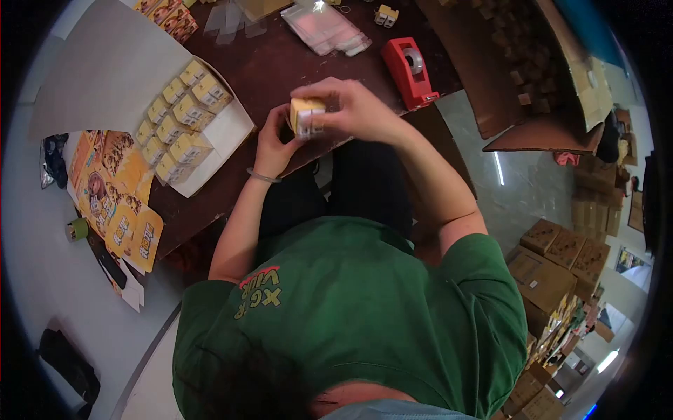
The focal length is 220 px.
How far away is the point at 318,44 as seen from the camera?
34.9cm

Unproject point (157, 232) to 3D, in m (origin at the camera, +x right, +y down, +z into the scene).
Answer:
(-0.429, 0.067, 0.401)

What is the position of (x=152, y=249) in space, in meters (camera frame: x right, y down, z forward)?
(-0.463, 0.114, 0.407)

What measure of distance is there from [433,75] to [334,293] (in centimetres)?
49.2

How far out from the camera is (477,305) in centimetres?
17.2

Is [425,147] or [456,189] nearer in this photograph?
[425,147]

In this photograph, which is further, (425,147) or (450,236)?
(450,236)

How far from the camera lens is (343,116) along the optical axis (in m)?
0.246

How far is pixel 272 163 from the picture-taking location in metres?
0.358

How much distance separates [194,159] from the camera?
1.142 ft

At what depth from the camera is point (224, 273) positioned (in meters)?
0.355

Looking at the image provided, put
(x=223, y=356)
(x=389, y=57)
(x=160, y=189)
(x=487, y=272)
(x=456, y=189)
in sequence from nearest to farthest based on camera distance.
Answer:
(x=223, y=356)
(x=487, y=272)
(x=456, y=189)
(x=389, y=57)
(x=160, y=189)

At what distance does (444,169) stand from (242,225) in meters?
0.344

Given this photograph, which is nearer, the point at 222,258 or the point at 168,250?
the point at 222,258

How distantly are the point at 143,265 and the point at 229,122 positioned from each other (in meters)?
0.459

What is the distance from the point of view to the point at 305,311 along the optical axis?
0.205 metres

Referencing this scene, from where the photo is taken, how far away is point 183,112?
11.37 inches

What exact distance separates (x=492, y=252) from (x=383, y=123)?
0.237m

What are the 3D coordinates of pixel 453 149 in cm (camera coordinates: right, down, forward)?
(40.3, -18.4, 61.2)

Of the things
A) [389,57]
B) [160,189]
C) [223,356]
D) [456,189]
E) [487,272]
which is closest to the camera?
[223,356]

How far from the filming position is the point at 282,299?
21.7 cm

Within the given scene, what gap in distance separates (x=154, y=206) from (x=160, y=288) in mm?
535

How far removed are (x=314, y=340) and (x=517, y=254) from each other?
5.426 feet
